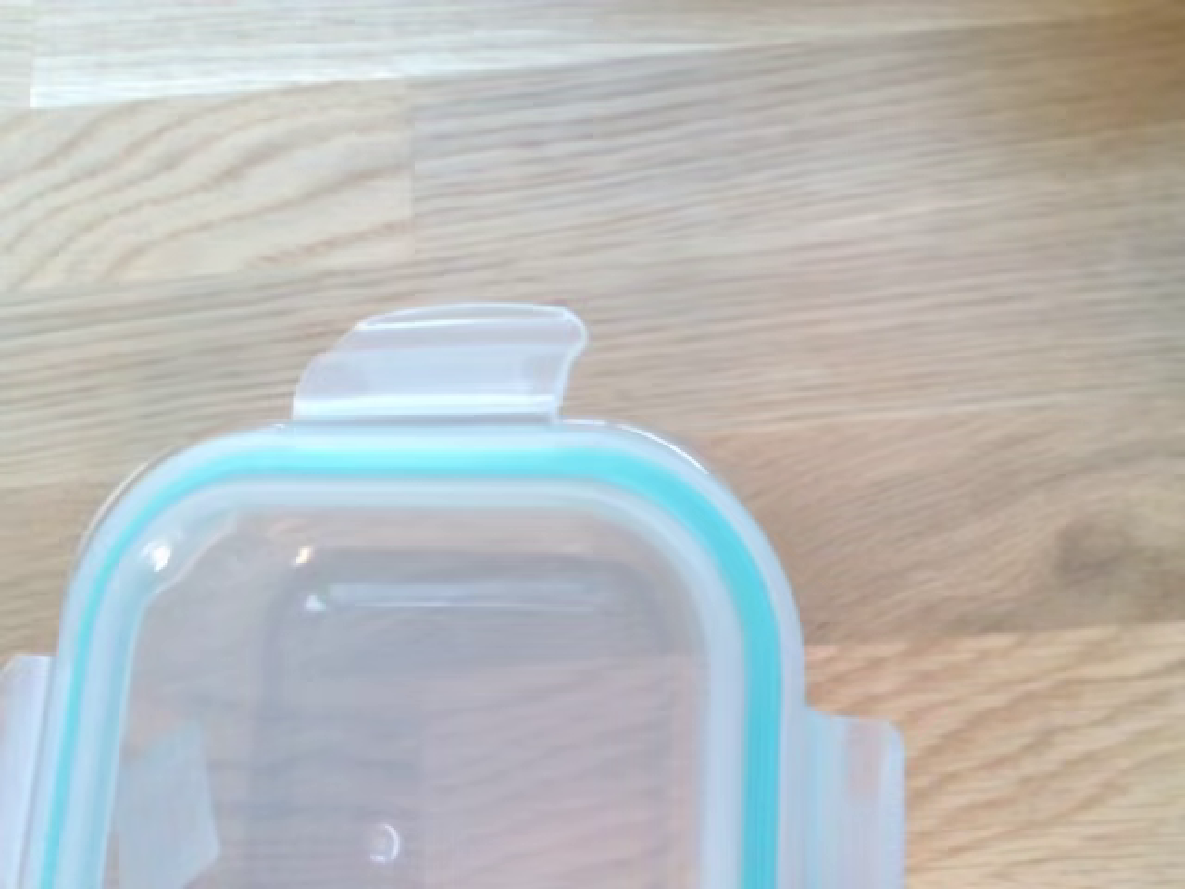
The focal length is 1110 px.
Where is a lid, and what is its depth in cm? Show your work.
Location: (437, 634)
Edge pixels: (67, 597), (789, 597)
Size in pixels = 789 - 67 = 722 px
Actual size ~ 16.5 cm
Distance = focal length * actual size / size in pixels = 1110 * 16.5 / 722 = 25.4 cm
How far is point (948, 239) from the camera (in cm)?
27.1
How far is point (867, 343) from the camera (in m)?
0.266
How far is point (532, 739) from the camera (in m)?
0.248
